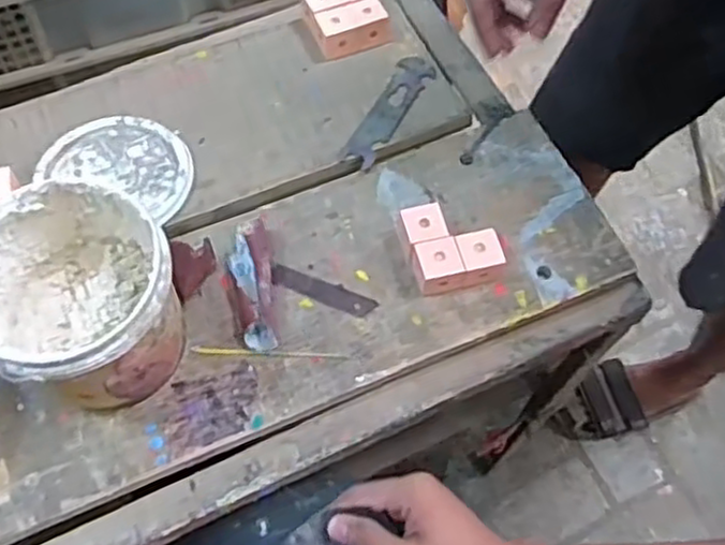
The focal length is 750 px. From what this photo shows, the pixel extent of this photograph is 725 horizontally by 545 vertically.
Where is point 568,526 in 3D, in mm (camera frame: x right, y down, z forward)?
(315, 386, 1145)

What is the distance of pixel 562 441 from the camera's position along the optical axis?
47.34 inches

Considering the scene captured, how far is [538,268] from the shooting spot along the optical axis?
59.3cm

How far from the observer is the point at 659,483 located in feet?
3.889

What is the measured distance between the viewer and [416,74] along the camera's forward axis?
0.686 metres

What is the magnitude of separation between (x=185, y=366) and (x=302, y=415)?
9.4 centimetres

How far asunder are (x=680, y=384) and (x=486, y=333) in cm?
69.4

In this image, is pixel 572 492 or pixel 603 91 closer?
pixel 603 91

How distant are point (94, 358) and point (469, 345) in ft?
0.898

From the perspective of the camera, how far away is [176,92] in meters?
0.678

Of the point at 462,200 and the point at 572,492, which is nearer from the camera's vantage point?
the point at 462,200

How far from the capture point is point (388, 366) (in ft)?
1.820

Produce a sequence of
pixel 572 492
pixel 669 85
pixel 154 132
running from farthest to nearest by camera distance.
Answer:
pixel 572 492
pixel 669 85
pixel 154 132

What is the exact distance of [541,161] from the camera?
0.643 metres

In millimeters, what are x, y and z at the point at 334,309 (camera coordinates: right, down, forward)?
(-22, 28, 575)

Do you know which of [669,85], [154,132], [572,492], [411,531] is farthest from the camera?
[572,492]

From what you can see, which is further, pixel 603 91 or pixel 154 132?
pixel 603 91

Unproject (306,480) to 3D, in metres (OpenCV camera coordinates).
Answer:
(-0.044, 0.162, 0.586)

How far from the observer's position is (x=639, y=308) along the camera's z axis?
0.606 metres

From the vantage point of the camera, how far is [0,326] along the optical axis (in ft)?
1.598

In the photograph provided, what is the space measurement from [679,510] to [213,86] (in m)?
0.956

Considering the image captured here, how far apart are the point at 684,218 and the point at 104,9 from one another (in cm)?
108.5
